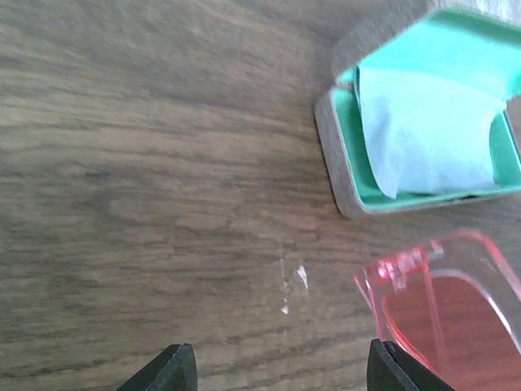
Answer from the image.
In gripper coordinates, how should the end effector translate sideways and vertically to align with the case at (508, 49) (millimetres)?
right by 121 millimetres, then up by 77 millimetres
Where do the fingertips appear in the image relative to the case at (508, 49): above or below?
below
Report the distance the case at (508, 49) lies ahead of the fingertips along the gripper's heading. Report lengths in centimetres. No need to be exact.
approx. 15 centimetres
